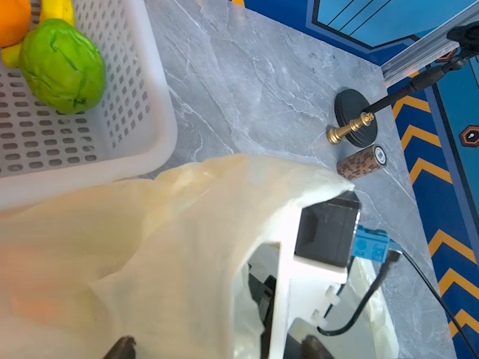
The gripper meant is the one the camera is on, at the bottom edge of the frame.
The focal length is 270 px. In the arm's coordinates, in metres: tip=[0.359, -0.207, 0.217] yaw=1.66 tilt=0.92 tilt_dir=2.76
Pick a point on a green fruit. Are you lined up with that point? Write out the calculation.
Green fruit: pixel (61, 62)
Spot straight below the gripper: (111, 313)
Gap right in the image ≈ -0.074 m
Gap up in the image ≈ 0.186 m
Image right, in the arm's axes = (cos(yaw), sin(yaw)) = (cos(1.66), sin(1.66)) = (-0.089, 0.996)
Image up, in the arm's axes = (-sin(yaw), cos(yaw)) = (-0.996, -0.089)
Move = gap right * image right + gap up * image up = -0.074 * (-0.089, 0.996) + 0.186 * (-0.996, -0.089) = (-0.179, -0.090) m
Goal = tip + move = (0.359, -0.207) + (-0.179, -0.090) = (0.180, -0.297) m
Distance to move = sqrt((-0.179)^2 + (-0.090)^2) = 0.200 m
Lined up (within 0.02 m)? 0.200 >= 0.02, so no
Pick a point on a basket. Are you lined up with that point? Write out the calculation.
Basket: pixel (48, 153)
Spot straight below the gripper: (111, 313)
Gap right in the image ≈ -0.075 m
Gap up in the image ≈ 0.138 m
Image right, in the arm's axes = (cos(yaw), sin(yaw)) = (cos(1.66), sin(1.66)) = (-0.089, 0.996)
Image up, in the arm's axes = (-sin(yaw), cos(yaw)) = (-0.996, -0.089)
Move = gap right * image right + gap up * image up = -0.075 * (-0.089, 0.996) + 0.138 * (-0.996, -0.089) = (-0.131, -0.087) m
Goal = tip + move = (0.359, -0.207) + (-0.131, -0.087) = (0.228, -0.294) m
Distance to move = sqrt((-0.131)^2 + (-0.087)^2) = 0.157 m
Lined up (within 0.02 m)? 0.157 >= 0.02, so no
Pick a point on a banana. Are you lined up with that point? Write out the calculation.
Banana: pixel (61, 7)
Spot straight below the gripper: (111, 313)
Gap right in the image ≈ -0.085 m
Gap up in the image ≈ 0.268 m
Image right, in the arm's axes = (cos(yaw), sin(yaw)) = (cos(1.66), sin(1.66)) = (-0.089, 0.996)
Image up, in the arm's axes = (-sin(yaw), cos(yaw)) = (-0.996, -0.089)
Move = gap right * image right + gap up * image up = -0.085 * (-0.089, 0.996) + 0.268 * (-0.996, -0.089) = (-0.259, -0.109) m
Goal = tip + move = (0.359, -0.207) + (-0.259, -0.109) = (0.100, -0.316) m
Distance to move = sqrt((-0.259)^2 + (-0.109)^2) = 0.281 m
Lined up (within 0.02 m)? 0.281 >= 0.02, so no
